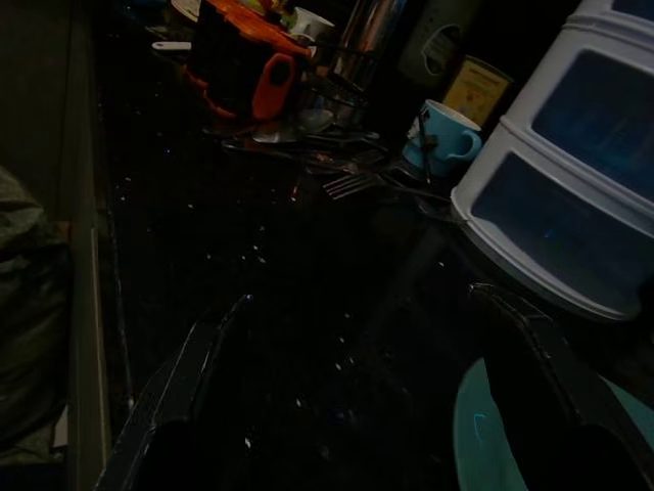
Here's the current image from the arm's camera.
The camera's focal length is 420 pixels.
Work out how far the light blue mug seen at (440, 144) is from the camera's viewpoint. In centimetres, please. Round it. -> About 60 centimetres.
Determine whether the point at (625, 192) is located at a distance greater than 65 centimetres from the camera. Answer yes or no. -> No.
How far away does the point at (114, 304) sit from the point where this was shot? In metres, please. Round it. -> About 0.21 metres.
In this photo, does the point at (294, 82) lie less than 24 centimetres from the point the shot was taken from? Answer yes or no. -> No.
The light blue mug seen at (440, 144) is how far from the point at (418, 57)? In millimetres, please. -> About 154 millimetres.
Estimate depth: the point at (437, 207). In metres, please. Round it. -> About 0.52 metres.
